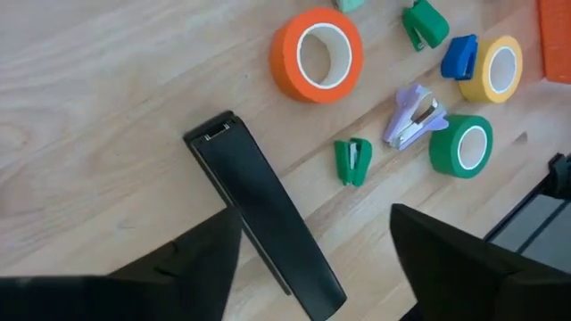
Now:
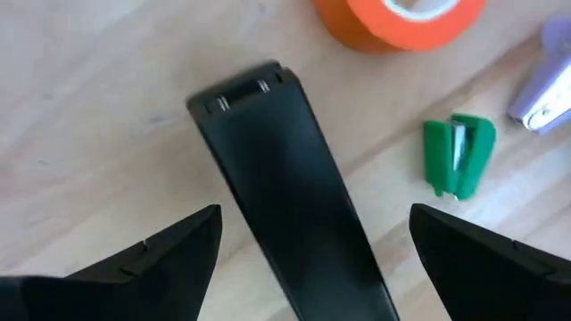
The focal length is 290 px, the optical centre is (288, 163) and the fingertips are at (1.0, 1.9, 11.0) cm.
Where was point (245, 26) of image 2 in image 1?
[236, 86]
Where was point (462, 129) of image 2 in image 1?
[354, 145]
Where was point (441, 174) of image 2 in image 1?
[344, 171]
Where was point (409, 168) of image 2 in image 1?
[327, 168]
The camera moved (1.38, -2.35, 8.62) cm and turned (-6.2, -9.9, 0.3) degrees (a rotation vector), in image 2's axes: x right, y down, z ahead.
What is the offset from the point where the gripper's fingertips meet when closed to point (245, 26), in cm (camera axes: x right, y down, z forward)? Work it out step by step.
In image 1: (236, 86)
Lens distortion: small
Without the rotation = (236, 86) rotated by (6.2, 9.9, -0.3) degrees = (285, 53)
Parallax in x = 285 - 245 = 40 px
Pixels from centre = 285 - 288 = -3 px
Depth = (focal length * move right - pixels from centre * move ahead) / parallax = (290 * 1.38 - (-3) * 8.62) / 40 = (400.2 - (-25.86)) / 40 = 426.06 / 40 = 10.7 cm
Right of the camera = (x - centre x) * depth / focal length = (245 - 288) * 10.7 / 290 = -1.6 cm
Down from the camera = (y - centre y) * depth / focal length = (26 - 163) * 10.7 / 290 = -5.1 cm
Offset = (right, down, depth) - fingertips = (-1.6, -5.1, 10.7) - (1.0, 1.9, 11.0) = (-2.6, -7.0, -0.3) cm
Would closing now pinch that exact spot? no
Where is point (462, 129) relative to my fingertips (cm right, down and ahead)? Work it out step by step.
In image 1: (354, 145)
Lens distortion: small
Without the rotation = (354, 145) rotated by (6.2, 9.9, -0.3) degrees = (411, 111)
Parallax in x = 411 - 462 = -51 px
Pixels from centre = 411 - 288 = 123 px
Depth = (focal length * move right - pixels from centre * move ahead) / parallax = (290 * 1.38 - 123 * 8.62) / (-51) = (400.2 - 1060.26) / (-51) = -660.06 / (-51) = 12.9 cm
Right of the camera: about 7.9 cm
Down from the camera: about -1.5 cm
Offset = (right, down, depth) - fingertips = (7.9, -1.5, 12.9) - (1.0, 1.9, 11.0) = (6.9, -3.4, 1.9) cm
Would closing now pinch that exact spot? no
